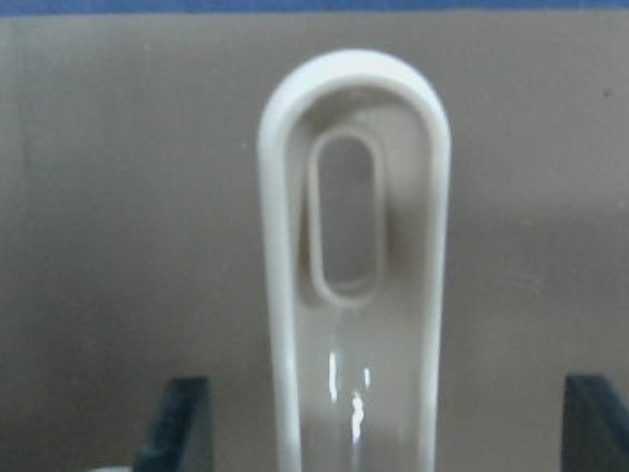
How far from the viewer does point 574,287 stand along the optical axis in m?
0.239

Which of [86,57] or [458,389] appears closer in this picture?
[86,57]

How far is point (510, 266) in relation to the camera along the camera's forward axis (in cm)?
23.7

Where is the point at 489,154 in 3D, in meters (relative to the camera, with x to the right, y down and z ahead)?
(0.049, -0.023, 0.232)

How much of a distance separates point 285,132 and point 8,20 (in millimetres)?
79

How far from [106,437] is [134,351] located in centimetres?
2.6

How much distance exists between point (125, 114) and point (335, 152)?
0.058 metres

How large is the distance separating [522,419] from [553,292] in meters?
0.038

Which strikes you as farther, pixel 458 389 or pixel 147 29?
pixel 458 389

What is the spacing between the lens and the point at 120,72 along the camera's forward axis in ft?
0.731

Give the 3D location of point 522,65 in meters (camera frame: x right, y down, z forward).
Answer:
(0.058, -0.047, 0.228)

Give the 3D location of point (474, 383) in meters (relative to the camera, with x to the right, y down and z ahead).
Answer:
(0.046, 0.043, 0.242)

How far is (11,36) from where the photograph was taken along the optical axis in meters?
0.220

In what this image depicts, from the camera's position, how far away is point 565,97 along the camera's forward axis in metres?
0.230

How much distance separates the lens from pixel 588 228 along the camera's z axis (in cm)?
23.7

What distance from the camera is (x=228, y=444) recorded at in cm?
24.0

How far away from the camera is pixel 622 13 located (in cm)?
22.8

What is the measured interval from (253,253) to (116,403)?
0.057m

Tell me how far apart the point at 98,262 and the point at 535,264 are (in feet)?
0.402

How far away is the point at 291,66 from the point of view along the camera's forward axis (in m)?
0.225
